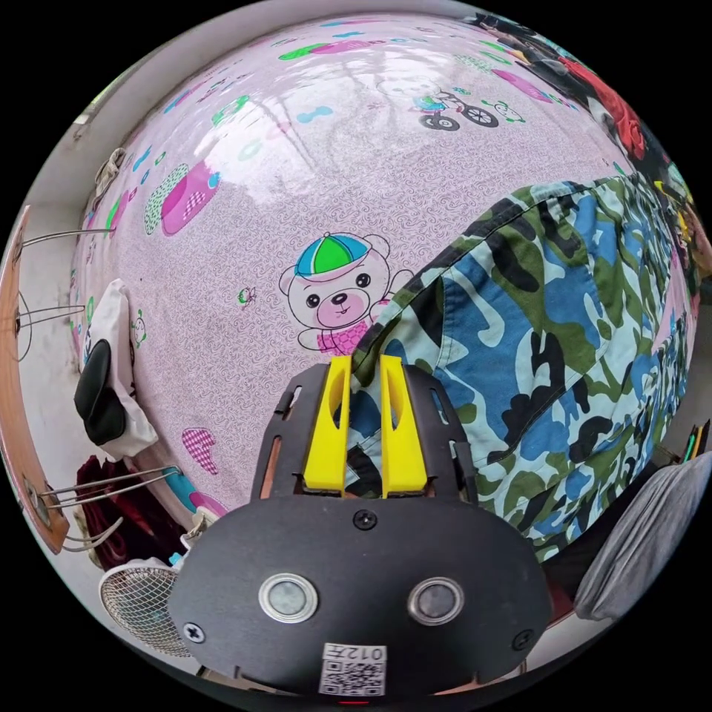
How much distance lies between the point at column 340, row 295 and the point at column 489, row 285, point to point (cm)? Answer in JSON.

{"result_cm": 13.6}

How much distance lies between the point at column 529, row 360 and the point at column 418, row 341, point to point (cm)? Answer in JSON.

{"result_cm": 10.7}

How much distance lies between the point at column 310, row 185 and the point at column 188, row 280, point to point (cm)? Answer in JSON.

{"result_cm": 19.9}

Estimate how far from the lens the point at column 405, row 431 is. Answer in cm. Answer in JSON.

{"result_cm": 7.9}

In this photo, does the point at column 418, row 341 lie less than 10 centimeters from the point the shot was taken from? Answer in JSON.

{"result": false}

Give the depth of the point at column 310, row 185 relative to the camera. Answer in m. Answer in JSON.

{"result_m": 0.178}

